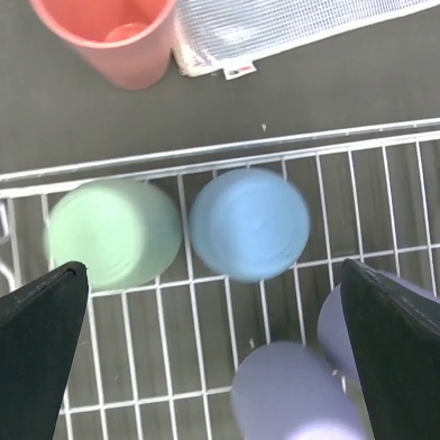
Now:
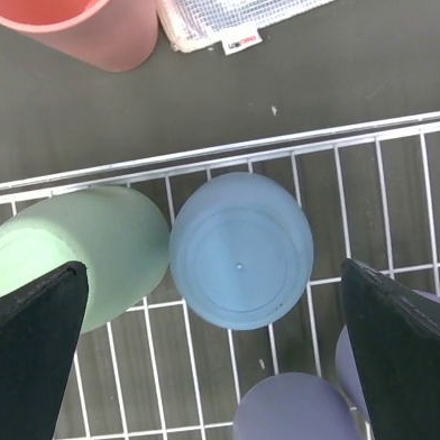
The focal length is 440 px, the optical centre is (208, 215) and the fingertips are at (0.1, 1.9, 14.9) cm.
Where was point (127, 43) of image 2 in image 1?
[147, 67]
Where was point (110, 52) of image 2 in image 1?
[133, 73]
